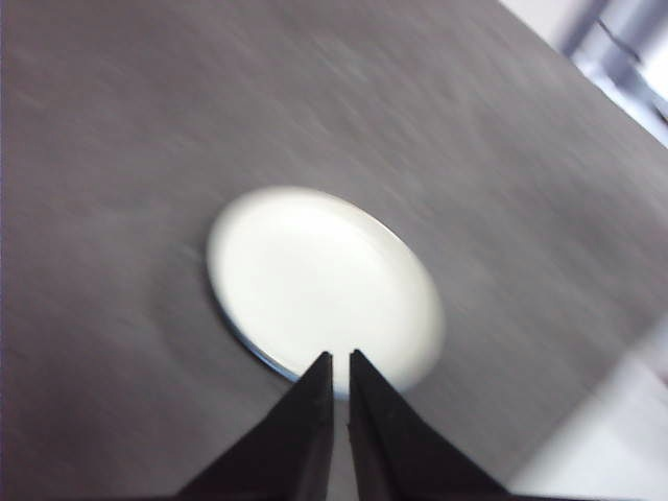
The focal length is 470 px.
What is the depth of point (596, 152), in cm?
80.9
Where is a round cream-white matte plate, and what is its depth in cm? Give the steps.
Pixel: (321, 287)
Edge pixels: (219, 215), (427, 371)
Apparent span = sqrt((427 - 219)**2 + (371 - 215)**2) = 260 px
True span ~ 24.9 cm
Depth = focal length * true span / apparent span = 470 * 24.9 / 260 = 45.0 cm
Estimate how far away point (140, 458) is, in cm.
32.2
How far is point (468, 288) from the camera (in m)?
0.519
